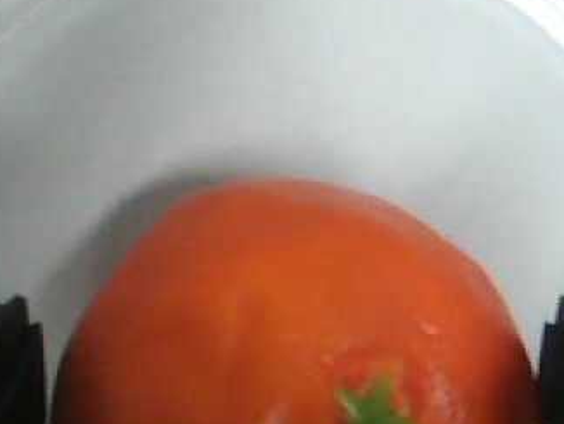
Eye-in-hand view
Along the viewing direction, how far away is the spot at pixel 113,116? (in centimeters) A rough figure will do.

Looks like 15 cm.

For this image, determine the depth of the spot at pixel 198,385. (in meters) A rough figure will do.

About 0.10 m from the camera.

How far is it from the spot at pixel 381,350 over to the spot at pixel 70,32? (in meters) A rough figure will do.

The distance is about 0.09 m.

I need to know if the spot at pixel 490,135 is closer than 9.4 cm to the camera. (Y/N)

N.

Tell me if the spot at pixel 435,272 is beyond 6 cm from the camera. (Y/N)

Y.

